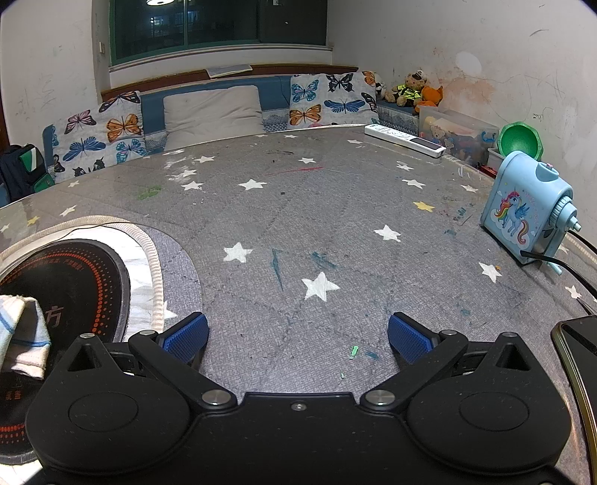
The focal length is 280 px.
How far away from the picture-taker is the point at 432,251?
0.672 ft

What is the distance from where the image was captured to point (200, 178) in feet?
1.011

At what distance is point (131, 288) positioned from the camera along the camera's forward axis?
0.544 ft

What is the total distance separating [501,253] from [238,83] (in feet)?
5.786

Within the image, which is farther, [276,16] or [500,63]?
[276,16]

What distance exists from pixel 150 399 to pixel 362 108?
187.0 centimetres

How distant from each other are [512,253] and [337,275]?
0.167 meters

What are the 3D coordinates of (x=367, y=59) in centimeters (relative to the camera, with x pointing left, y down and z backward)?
(-55.9, -157.3, -185.2)

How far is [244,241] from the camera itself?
0.688 feet

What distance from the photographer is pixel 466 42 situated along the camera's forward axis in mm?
1060

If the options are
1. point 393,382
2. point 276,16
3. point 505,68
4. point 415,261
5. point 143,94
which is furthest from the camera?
point 276,16

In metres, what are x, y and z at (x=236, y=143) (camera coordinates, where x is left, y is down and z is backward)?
(0.103, -0.175, -0.422)

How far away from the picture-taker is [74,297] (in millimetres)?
155

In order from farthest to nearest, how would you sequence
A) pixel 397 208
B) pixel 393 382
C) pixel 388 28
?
pixel 388 28
pixel 397 208
pixel 393 382

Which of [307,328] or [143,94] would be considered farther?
[143,94]

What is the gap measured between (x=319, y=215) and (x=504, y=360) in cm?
19.1

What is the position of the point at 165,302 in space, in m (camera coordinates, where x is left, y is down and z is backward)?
(0.084, 0.032, -0.159)

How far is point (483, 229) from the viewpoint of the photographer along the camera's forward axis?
9.24 inches

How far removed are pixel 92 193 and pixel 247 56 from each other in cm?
225.1

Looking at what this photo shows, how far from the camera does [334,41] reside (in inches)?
83.08

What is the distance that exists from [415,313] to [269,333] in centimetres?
8.7

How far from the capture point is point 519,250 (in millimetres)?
188

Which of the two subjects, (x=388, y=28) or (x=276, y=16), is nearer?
(x=388, y=28)
